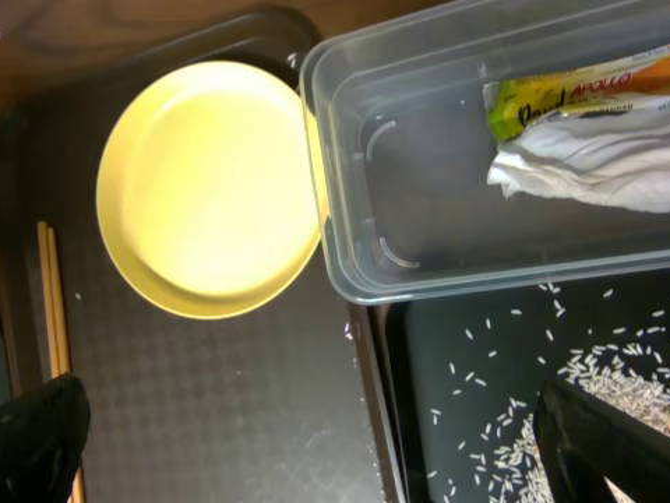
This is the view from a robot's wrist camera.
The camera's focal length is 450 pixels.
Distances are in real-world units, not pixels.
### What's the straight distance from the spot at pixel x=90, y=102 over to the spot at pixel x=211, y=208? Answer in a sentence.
Going straight from the spot at pixel x=90, y=102 to the spot at pixel x=211, y=208 covers 148 millimetres.

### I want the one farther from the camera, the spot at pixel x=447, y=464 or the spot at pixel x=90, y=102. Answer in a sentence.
From the camera's viewpoint, the farther of the spot at pixel x=447, y=464 and the spot at pixel x=90, y=102 is the spot at pixel x=90, y=102.

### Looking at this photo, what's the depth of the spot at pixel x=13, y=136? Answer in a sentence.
The spot at pixel x=13, y=136 is at a depth of 382 millimetres.

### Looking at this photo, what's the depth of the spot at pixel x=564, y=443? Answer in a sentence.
The spot at pixel x=564, y=443 is at a depth of 88 millimetres.

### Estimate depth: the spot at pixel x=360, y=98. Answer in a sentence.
The spot at pixel x=360, y=98 lies at roughly 307 millimetres from the camera.

